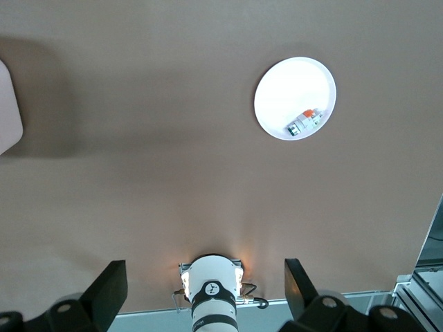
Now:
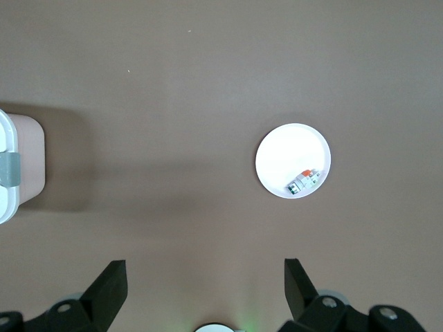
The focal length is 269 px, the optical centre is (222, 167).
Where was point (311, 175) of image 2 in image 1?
[313, 116]
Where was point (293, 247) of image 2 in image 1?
[288, 187]
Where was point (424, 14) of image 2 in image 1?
out of view
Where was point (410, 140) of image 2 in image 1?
[424, 76]
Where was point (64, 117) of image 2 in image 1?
[28, 49]
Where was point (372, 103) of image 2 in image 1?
[390, 31]
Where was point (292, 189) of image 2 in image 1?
[292, 130]
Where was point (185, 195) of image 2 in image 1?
[179, 138]
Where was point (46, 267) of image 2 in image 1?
[42, 211]
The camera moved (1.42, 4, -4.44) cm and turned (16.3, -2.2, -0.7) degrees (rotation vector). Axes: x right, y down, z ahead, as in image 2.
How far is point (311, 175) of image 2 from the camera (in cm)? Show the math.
Same point in image 1: (313, 116)
Lens distortion: small
Without the rotation = (313, 116) rotated by (-16.3, 2.2, 0.7) degrees = (324, 194)
Parallax in y = 194 - 175 = 19 px
Pixels from centre = 194 - 167 = 27 px
Depth = (focal length * move down - pixels from centre * move ahead) / parallax = (269 * 4 - 27 * (-4.44)) / 19 = (1076 - (-119.88)) / 19 = 1195.88 / 19 = 62.9 cm
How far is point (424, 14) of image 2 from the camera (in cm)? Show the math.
Same point in image 1: out of view, so can't triangulate
Estimated depth ≈ 61.6 cm
